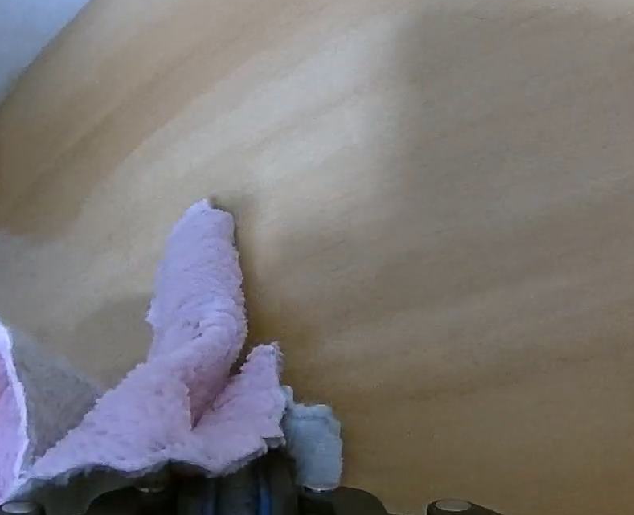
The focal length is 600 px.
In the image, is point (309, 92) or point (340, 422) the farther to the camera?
point (309, 92)

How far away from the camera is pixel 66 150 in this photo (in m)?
0.277

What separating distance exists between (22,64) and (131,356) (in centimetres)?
23.0

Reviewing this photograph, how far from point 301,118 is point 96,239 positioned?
0.114 m

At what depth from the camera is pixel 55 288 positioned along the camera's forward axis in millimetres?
259

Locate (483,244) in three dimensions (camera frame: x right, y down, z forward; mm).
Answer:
(39, -4, 136)

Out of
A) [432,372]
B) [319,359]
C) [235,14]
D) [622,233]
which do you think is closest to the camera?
[622,233]

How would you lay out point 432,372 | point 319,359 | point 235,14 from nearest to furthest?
point 432,372, point 319,359, point 235,14

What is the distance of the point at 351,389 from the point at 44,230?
0.645 ft

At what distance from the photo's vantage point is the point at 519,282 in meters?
0.129

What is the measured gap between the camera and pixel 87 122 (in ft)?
0.876

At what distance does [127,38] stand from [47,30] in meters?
0.092

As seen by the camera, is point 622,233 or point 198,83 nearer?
point 622,233

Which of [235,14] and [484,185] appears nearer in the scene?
[484,185]

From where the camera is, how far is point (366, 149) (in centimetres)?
16.2

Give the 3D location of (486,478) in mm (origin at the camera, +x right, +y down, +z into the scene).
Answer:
(39, 48, 124)

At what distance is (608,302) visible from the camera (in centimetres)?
11.5

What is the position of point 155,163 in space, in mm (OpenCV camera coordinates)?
(-61, -37, 223)

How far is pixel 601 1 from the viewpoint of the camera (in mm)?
125

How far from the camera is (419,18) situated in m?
0.158

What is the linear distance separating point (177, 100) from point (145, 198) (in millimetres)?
40

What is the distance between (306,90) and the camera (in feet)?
0.591

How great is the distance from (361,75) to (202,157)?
2.67 inches
